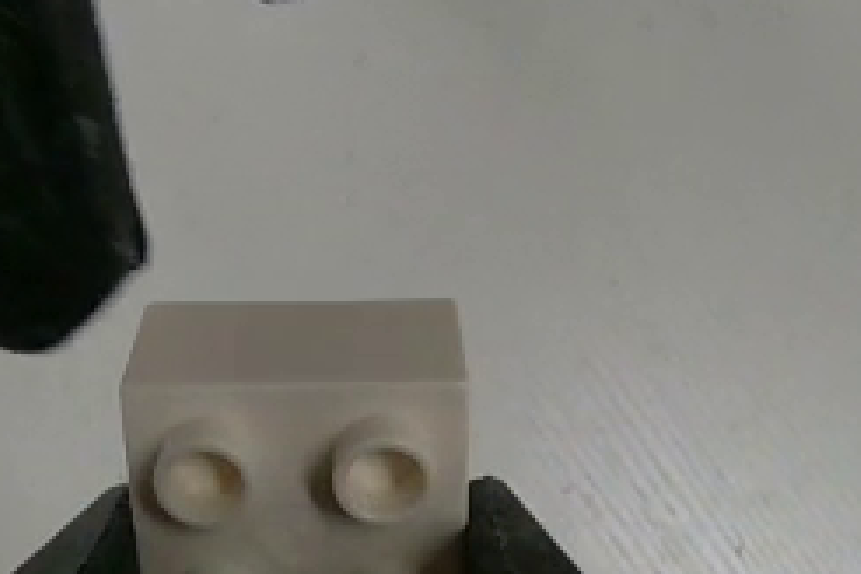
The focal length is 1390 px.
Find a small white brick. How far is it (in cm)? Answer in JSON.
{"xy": [295, 428], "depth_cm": 12.4}
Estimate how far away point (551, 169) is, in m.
0.393
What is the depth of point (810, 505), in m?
0.379
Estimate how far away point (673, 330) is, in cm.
38.6
